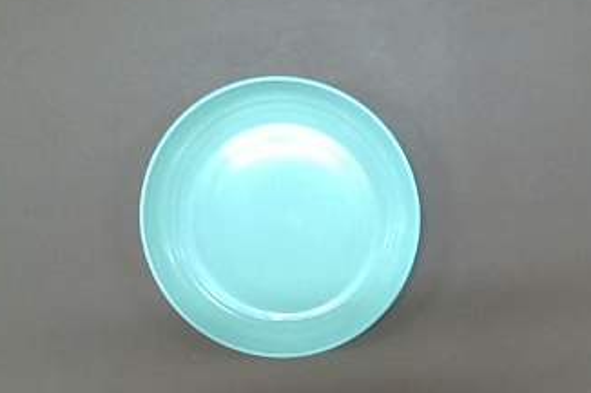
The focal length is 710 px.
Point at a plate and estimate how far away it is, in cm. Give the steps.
Location: (280, 196)
Opposite edges: (140, 216), (419, 216)
Span in the image = 419 − 140 = 279 px
Physical span ≈ 19.7 cm
Distance from the camera = focal length × physical span ÷ span in the image = 710 × 19.7 ÷ 279 = 50.1 cm
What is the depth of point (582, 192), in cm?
51.5
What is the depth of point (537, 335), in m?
0.535
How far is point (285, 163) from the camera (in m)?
0.507
